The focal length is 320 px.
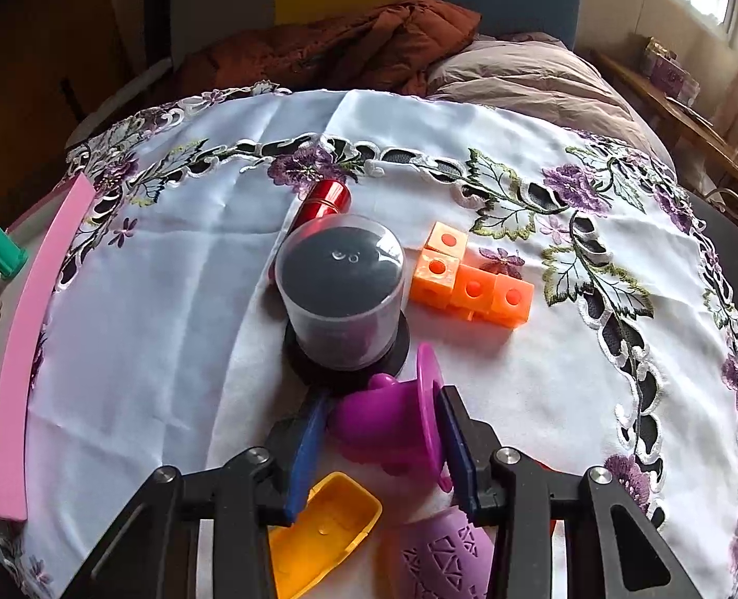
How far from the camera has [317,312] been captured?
94 mm

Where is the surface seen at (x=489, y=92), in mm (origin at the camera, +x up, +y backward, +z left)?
(284, -347, -160)

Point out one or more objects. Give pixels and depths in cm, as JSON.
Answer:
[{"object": "rust-brown quilted jacket", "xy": [342, 45], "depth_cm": 42.1}, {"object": "mauve duvet", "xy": [535, 76], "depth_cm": 33.0}, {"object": "white embroidered tablecloth", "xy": [185, 321], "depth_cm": 15.2}]

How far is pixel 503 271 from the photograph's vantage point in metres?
0.170

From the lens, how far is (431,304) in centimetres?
15.6

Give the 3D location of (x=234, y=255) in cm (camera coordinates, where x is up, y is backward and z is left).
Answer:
(2.6, -17.4, 7.8)

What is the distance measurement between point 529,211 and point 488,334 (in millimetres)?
103

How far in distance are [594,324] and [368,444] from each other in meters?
0.146

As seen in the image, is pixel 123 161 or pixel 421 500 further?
pixel 123 161

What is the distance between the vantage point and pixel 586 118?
0.302 metres

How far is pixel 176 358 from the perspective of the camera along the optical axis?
141mm

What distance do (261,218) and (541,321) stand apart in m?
0.175

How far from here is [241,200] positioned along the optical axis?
0.198 meters

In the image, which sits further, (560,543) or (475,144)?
(475,144)

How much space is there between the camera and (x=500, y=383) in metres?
0.139

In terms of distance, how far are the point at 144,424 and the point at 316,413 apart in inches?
3.96

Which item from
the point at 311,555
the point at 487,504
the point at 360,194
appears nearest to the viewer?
the point at 487,504

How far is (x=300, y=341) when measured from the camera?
0.120 meters
